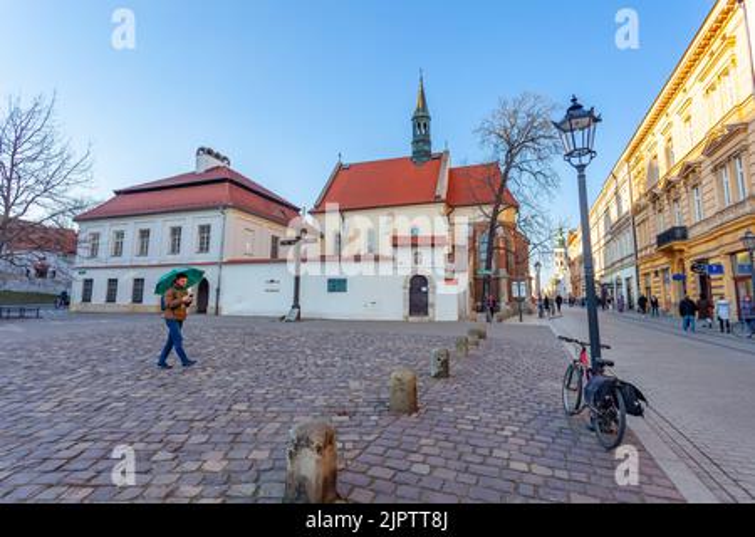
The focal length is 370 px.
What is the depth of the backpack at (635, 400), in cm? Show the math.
Opposite edges: (629, 382), (638, 416)
Physical span: about 36.8 cm
Span in pixels = sqrt((638 - 629)^2 + (416 - 382)^2) = 35 px
Depth = focal length * physical span / span in pixels = 370 * 36.8 / 35 = 389.0 cm
